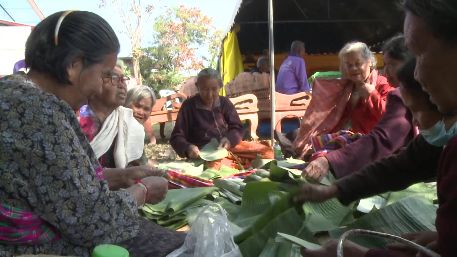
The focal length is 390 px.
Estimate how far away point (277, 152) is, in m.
4.45
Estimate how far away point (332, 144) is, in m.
2.76
